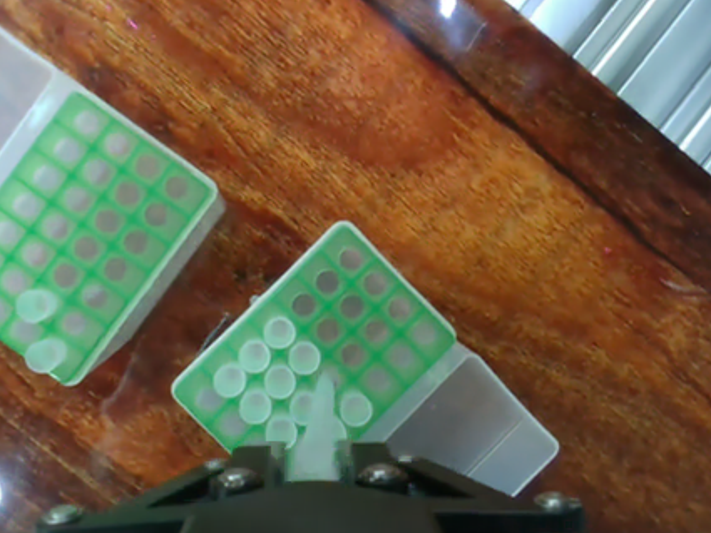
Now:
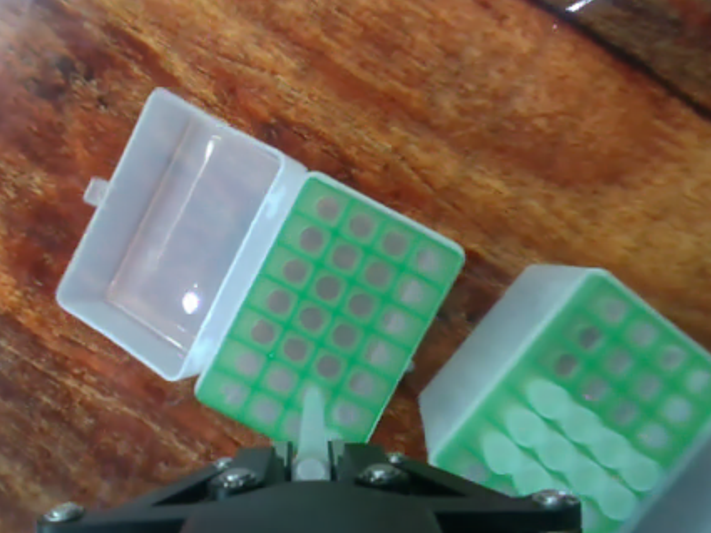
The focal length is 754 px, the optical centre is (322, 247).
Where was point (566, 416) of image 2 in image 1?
[292, 349]
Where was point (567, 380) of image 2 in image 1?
[303, 319]
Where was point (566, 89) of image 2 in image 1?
[376, 77]
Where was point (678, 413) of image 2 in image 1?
[402, 361]
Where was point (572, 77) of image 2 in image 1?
[383, 67]
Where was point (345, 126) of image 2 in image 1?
[167, 81]
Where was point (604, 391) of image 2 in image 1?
[335, 332]
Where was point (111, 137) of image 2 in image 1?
out of view
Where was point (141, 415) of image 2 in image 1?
out of view
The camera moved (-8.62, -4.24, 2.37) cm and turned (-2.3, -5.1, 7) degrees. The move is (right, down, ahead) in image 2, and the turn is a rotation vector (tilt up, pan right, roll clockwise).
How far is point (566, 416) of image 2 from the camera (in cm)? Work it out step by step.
Match in image 1: (292, 349)
Lens distortion: small
Corrected for the turn = (292, 349) rotated by (2.3, 5.1, -7) degrees = (370, 317)
Disparity in x = 370 − 566 = -196 px
Pixels from centre = 370 − 322 = 48 px
Depth = (focal length × move right − pixels from centre × move ahead) / disparity = (754 × (-8.62) − 48 × 2.37) / (-196) = (-6499.48 − 113.76) / (-196) = -6613.24 / (-196) = 33.7 cm
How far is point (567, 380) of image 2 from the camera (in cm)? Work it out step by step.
Match in image 1: (303, 319)
Lens distortion: small
Corrected for the turn = (303, 319) rotated by (2.3, 5.1, -7) degrees = (377, 286)
Disparity in x = 377 − 567 = -190 px
Pixels from centre = 377 − 322 = 55 px
Depth = (focal length × move right − pixels from centre × move ahead) / disparity = (754 × (-8.62) − 55 × 2.37) / (-190) = (-6499.48 − 130.35) / (-190) = -6629.83 / (-190) = 34.9 cm
